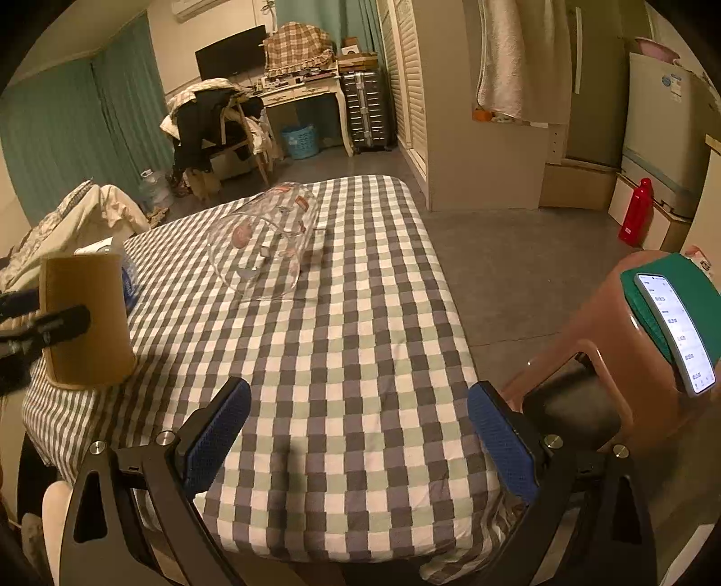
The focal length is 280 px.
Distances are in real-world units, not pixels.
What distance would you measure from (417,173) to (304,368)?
1.60 metres

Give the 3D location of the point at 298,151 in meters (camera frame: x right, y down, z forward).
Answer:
(-0.549, -1.350, 2.180)

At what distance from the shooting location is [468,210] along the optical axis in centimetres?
124.6

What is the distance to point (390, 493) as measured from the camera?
0.336ft

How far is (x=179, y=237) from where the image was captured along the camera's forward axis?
0.32m

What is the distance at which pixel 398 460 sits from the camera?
114mm

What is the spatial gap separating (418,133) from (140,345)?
5.176 feet

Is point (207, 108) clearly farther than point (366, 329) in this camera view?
Yes

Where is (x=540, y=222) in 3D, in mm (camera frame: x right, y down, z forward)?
(905, -406, 1139)

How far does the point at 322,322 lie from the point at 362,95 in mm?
2196

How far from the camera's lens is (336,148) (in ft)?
7.57

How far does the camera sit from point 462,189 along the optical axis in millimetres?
1166

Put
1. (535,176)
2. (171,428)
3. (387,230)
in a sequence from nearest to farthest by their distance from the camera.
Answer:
(171,428)
(387,230)
(535,176)

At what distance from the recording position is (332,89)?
65.06 inches

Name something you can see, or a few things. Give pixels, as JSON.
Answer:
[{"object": "pinkish-brown plastic stool", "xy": [600, 343]}, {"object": "lit phone", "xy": [676, 334]}, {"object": "clear glass mug", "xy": [266, 244]}]

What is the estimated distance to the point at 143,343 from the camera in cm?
19.0

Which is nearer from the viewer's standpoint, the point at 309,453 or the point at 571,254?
the point at 309,453

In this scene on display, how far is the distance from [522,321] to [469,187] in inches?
27.63
